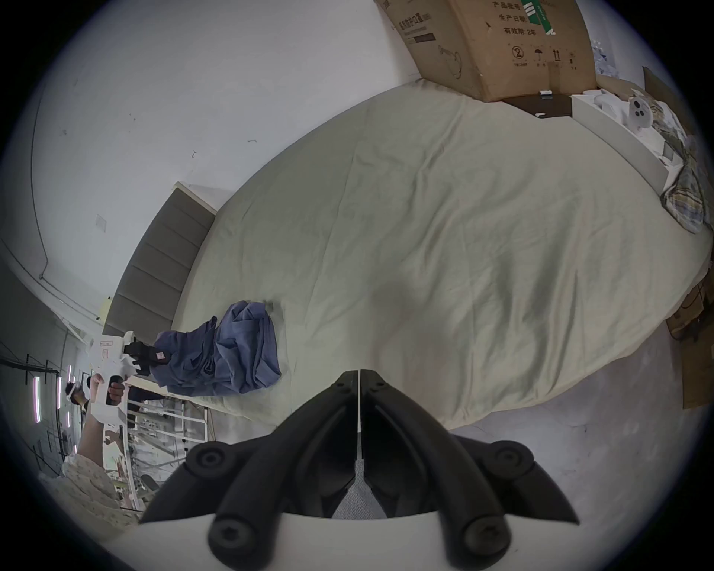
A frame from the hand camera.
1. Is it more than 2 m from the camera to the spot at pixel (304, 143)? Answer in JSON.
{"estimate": false}
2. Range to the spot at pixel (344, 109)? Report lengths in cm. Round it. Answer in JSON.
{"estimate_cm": 81}
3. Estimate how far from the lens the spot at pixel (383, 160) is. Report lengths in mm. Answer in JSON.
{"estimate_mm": 396}
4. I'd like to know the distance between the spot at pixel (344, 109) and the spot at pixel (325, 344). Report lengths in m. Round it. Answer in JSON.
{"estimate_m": 1.11}
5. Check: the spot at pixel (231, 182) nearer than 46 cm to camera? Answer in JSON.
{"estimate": false}
